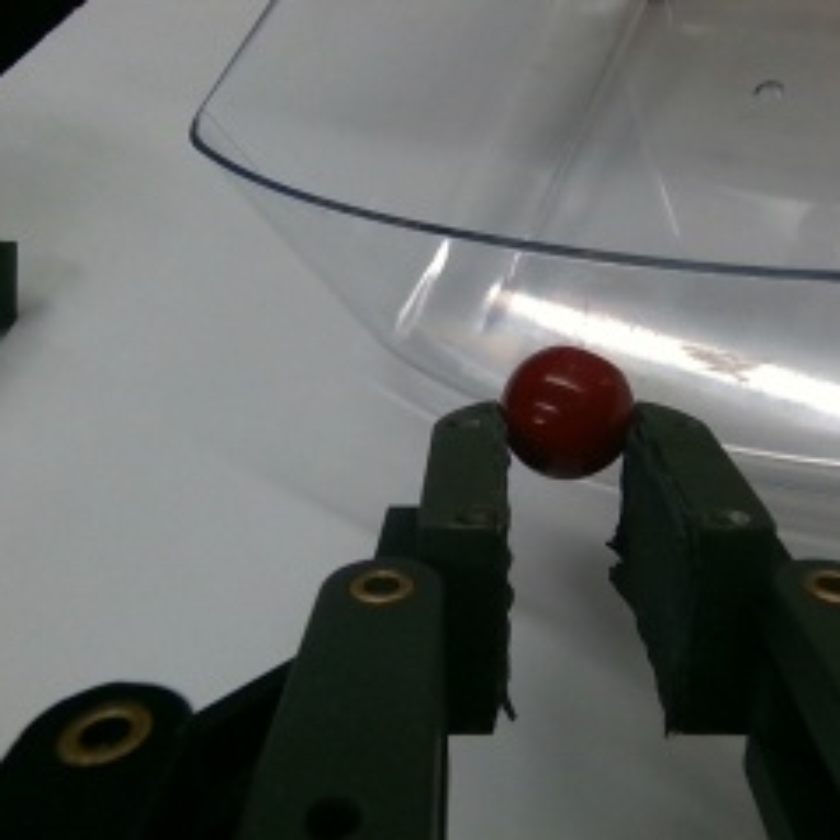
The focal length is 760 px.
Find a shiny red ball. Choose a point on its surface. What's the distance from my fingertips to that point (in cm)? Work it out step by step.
Where the fingertips would meet: at (563, 463), depth ≈ 11.2 cm
Shiny red ball: at (565, 411), depth ≈ 8.6 cm
Ahead = object depth - fingertip depth = 8.6 - 11.2 = -2.6 cm
Right of the fingertips ≈ -0.2 cm
Down from the fingertips ≈ -0.7 cm
Total distance = √(ahead² + right² + down²) = √((-2.6)² + (-0.2)² + (-0.7)²) = 2.7 cm
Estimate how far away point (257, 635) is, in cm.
13.6
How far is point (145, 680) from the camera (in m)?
0.137
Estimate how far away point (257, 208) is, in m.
0.204
